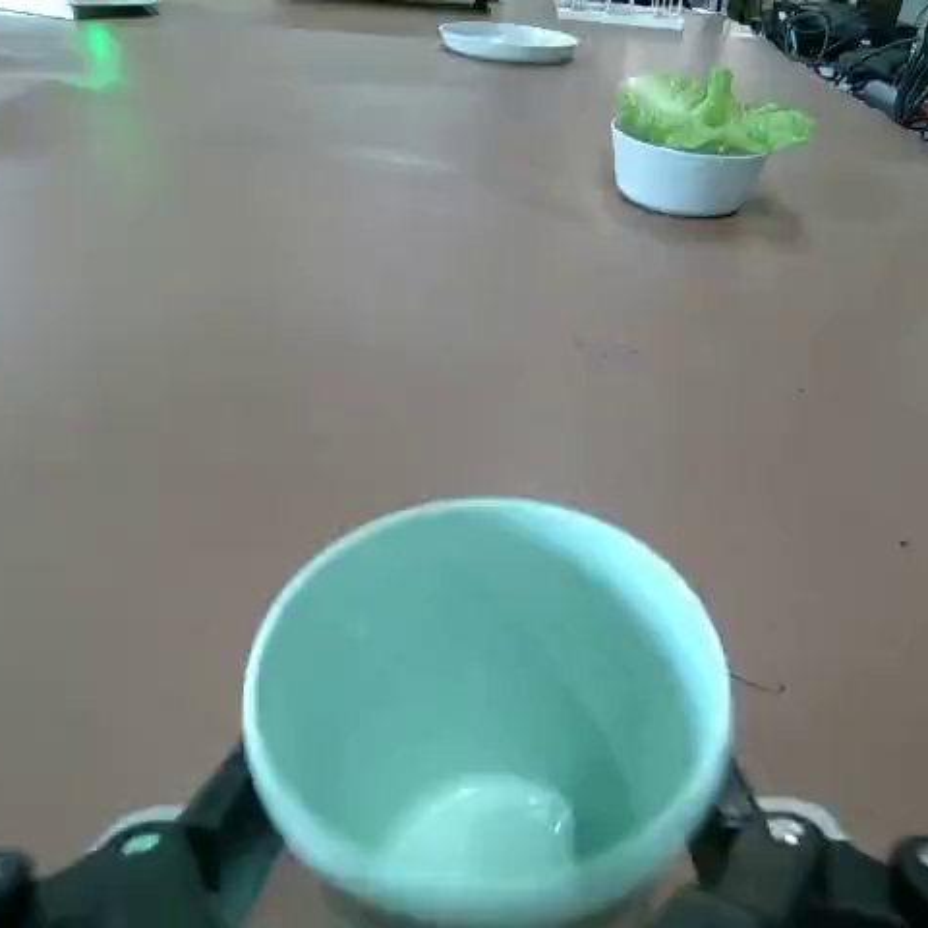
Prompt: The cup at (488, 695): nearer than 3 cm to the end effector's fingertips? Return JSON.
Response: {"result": true}

